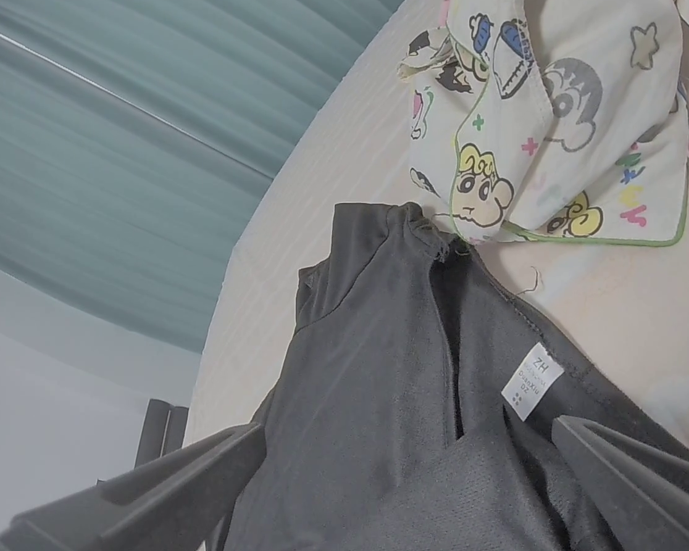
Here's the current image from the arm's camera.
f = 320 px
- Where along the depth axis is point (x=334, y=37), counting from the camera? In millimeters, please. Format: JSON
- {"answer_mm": 1217}
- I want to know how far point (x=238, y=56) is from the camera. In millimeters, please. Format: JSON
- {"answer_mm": 1231}
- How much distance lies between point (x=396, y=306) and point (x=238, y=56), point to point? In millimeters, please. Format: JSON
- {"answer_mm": 1493}
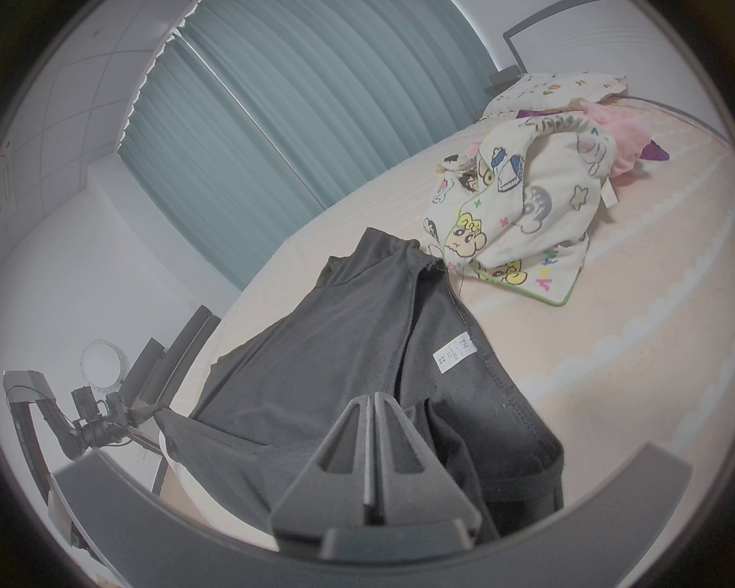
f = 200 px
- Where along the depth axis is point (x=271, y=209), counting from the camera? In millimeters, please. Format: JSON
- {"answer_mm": 1573}
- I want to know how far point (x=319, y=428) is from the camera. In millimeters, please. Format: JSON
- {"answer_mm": 158}
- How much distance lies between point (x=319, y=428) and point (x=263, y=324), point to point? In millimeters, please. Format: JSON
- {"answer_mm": 341}
